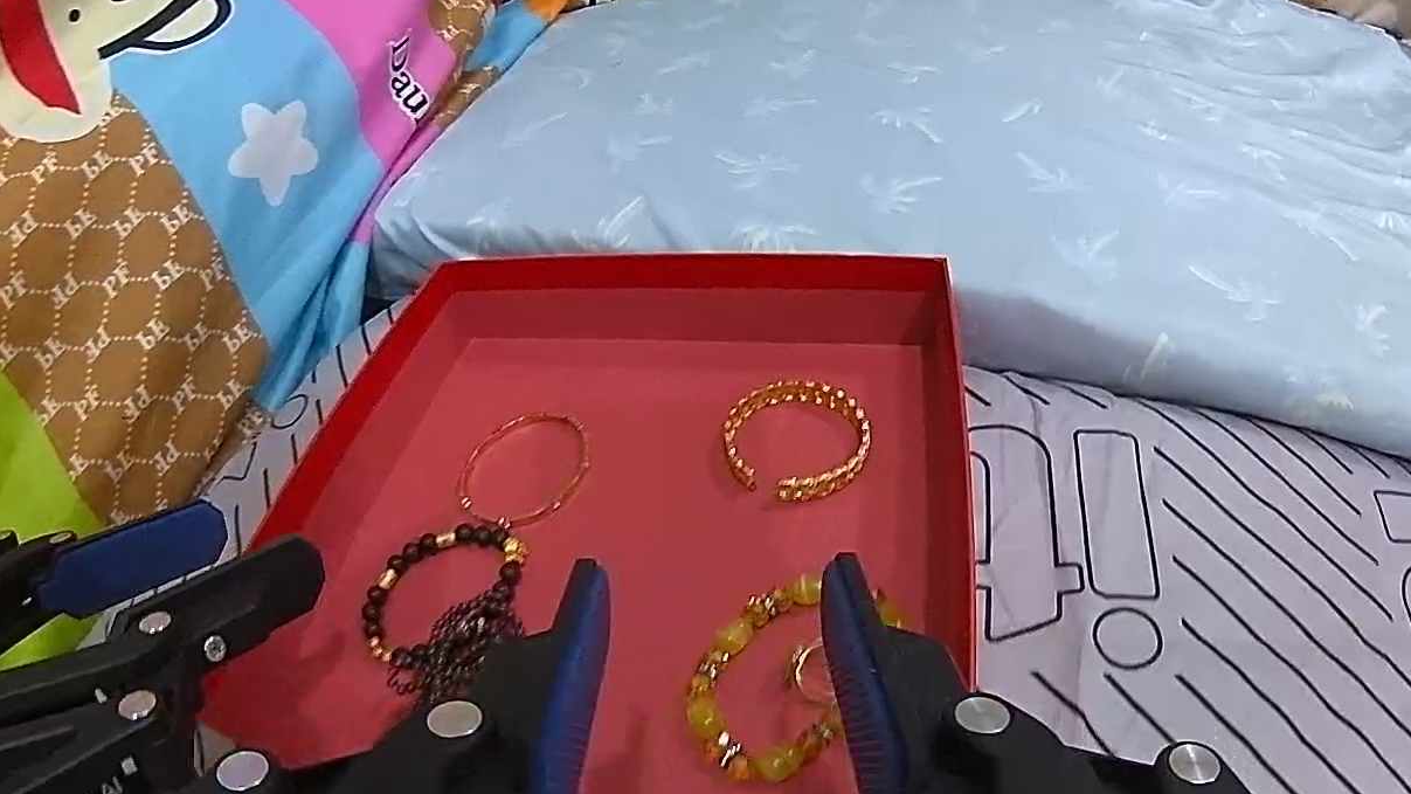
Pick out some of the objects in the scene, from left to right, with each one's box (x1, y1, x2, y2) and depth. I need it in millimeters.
- black bead bracelet: [361, 523, 527, 703]; 229 mm
- gold bangle: [722, 379, 872, 502]; 298 mm

